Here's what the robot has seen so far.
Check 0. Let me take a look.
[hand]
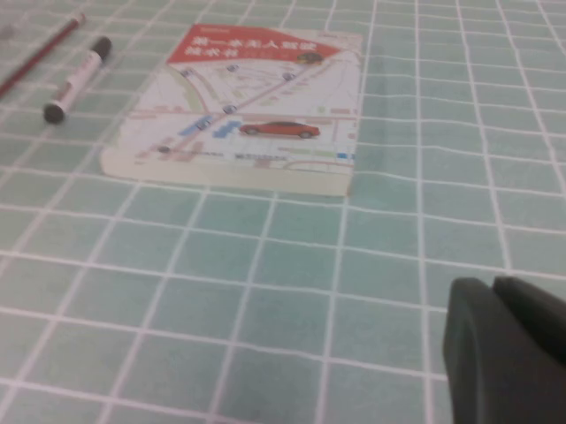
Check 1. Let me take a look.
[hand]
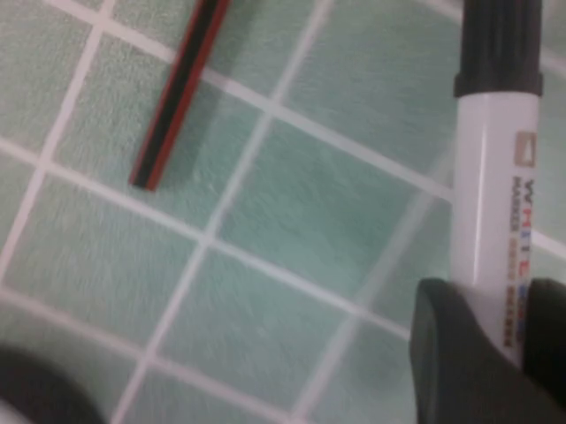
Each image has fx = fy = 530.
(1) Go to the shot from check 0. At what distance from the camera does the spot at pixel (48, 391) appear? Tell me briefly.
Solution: Somewhere near 9.9 in.
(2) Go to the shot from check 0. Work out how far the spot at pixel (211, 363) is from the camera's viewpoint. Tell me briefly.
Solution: Its depth is about 10.3 in.
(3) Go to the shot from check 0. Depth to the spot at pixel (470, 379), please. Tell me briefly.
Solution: I'd estimate 3.9 in.
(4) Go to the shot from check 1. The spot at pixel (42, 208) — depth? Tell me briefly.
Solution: I'd say 6.3 in.
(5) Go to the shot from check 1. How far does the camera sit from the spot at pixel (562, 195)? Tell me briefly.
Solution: Looks like 6.0 in.
